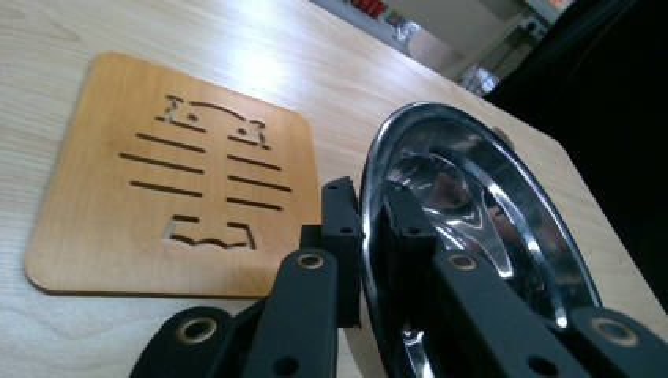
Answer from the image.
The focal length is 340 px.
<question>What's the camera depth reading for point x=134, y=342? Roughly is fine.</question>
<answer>Approx. 138 millimeters.</answer>
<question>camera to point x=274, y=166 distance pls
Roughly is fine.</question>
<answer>Approx. 223 millimeters.</answer>
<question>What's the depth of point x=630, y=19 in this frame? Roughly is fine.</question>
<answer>Approx. 1041 millimeters.</answer>
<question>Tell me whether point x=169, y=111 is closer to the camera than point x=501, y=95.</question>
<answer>Yes.</answer>
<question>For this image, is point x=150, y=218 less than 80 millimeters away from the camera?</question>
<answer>No.</answer>
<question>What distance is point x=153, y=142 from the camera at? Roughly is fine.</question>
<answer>Approx. 184 millimeters.</answer>
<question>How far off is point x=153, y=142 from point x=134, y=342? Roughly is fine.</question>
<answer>Approx. 101 millimeters.</answer>
